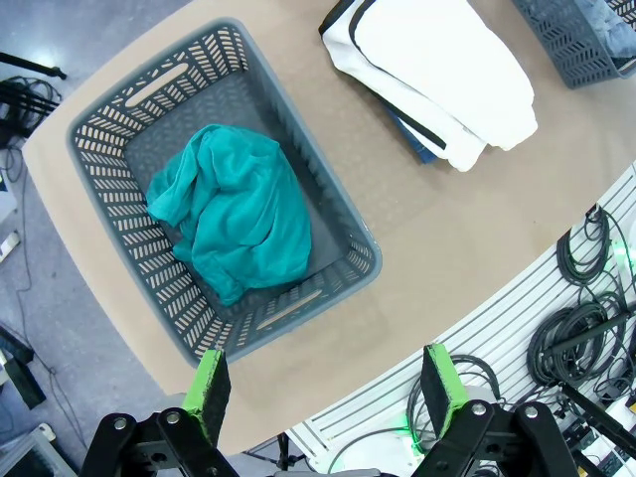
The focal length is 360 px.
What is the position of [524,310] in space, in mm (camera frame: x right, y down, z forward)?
(422, 145, 641)

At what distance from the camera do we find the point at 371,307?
472 millimetres

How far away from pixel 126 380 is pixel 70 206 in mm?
1241

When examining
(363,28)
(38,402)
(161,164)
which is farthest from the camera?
(38,402)

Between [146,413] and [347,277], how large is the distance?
4.909 feet

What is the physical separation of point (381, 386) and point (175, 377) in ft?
1.23

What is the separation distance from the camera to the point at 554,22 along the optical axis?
1.264ft

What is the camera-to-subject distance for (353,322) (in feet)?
1.55

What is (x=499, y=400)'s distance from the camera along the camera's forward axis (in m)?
0.66

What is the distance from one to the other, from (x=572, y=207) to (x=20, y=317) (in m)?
2.08

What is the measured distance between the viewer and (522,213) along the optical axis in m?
0.47

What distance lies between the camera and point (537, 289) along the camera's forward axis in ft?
2.09

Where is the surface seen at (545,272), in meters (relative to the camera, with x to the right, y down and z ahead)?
(0.468, 0.068, 0.634)

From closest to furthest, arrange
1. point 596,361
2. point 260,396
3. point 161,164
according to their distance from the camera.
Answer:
point 161,164
point 260,396
point 596,361

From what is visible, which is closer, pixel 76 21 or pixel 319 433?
pixel 319 433

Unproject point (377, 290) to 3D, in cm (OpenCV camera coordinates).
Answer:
(7.9, 6.8, 47.0)

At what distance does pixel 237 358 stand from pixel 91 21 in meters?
1.68

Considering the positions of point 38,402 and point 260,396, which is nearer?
point 260,396

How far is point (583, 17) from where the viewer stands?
0.32m

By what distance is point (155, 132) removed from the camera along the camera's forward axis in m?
0.43

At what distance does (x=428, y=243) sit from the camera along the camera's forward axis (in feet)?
1.53

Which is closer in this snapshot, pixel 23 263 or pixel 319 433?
pixel 319 433

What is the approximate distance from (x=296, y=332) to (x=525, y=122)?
1.339ft
